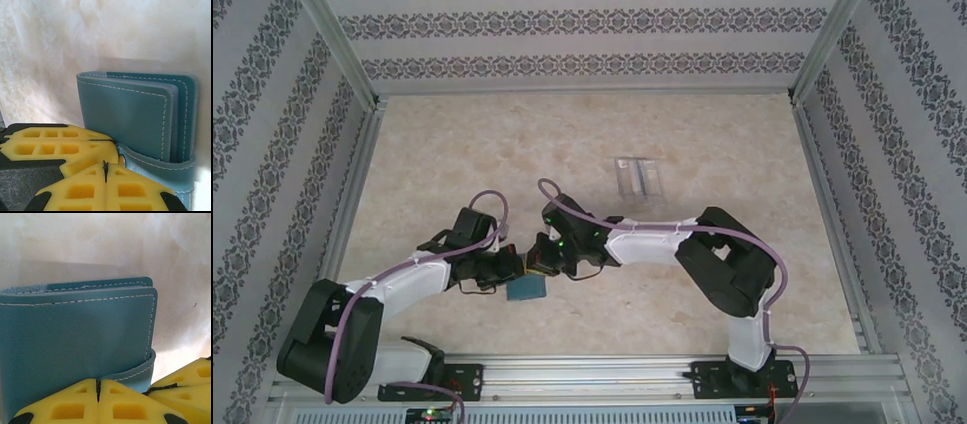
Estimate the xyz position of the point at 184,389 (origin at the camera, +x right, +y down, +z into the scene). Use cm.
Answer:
(3.0, 2.7, 8.0)

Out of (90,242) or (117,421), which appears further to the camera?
(90,242)

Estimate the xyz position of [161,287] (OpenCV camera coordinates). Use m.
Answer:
(0.034, -0.019, 0.128)

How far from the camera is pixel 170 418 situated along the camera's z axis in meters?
0.062

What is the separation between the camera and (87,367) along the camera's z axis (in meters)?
0.089

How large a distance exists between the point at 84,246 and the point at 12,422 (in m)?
0.071

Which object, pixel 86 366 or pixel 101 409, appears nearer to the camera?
pixel 101 409

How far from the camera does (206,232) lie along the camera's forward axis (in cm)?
14.0

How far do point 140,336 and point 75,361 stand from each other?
3.4cm

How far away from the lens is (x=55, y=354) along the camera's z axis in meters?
0.080

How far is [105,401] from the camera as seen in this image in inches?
2.80

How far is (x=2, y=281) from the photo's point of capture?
0.076 metres

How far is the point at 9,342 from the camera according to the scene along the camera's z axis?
0.072 meters

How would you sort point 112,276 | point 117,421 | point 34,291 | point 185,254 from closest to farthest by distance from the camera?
point 117,421
point 34,291
point 112,276
point 185,254

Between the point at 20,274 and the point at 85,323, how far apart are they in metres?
0.031

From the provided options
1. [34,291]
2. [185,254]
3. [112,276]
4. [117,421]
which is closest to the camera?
[117,421]

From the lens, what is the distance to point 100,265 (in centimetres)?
9.9

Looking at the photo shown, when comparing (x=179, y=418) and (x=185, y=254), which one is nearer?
(x=179, y=418)

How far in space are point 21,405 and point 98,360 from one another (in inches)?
1.38

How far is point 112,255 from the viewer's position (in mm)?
101

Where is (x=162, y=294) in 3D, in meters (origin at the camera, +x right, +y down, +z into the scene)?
(0.035, -0.014, 0.130)

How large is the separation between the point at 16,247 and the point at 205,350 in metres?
0.166
